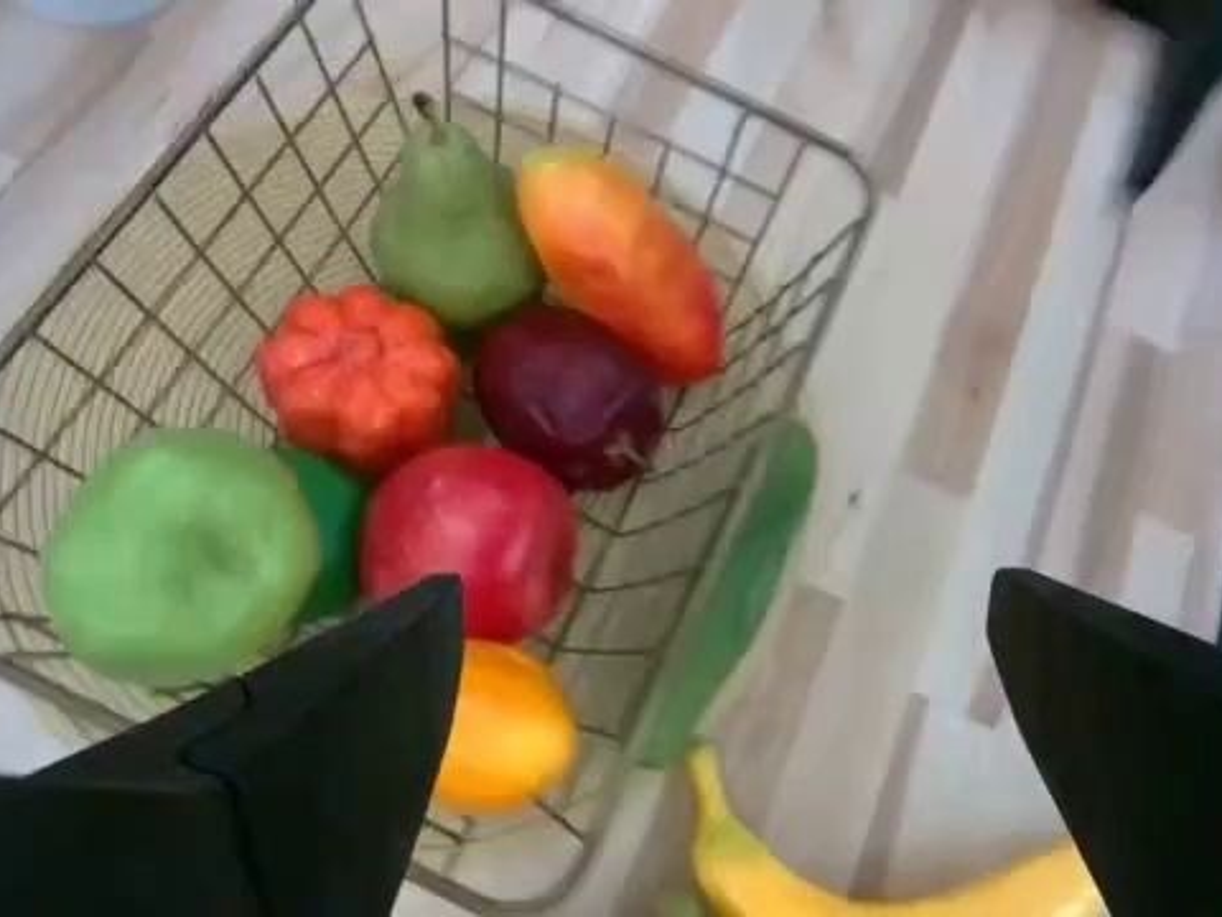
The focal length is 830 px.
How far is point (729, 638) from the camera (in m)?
0.338
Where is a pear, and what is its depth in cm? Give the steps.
Position in the image: (449, 235)
Endpoints: (434, 312), (487, 153)
Size in the image = sqrt((487 - 434)^2 + (312 - 153)^2) = 168 px
True size: about 7.0 cm
Distance from the camera = focal length * true size / size in the image = 830 * 7.0 / 168 = 34.6 cm
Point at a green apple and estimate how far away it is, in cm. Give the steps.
Position in the image: (179, 551)
Endpoints: (123, 678), (241, 441)
Size in the image = sqrt((241 - 123)^2 + (678 - 441)^2) = 265 px
True size: about 7.7 cm
Distance from the camera = focal length * true size / size in the image = 830 * 7.7 / 265 = 24.1 cm
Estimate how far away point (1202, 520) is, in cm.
43.1
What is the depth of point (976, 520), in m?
0.411
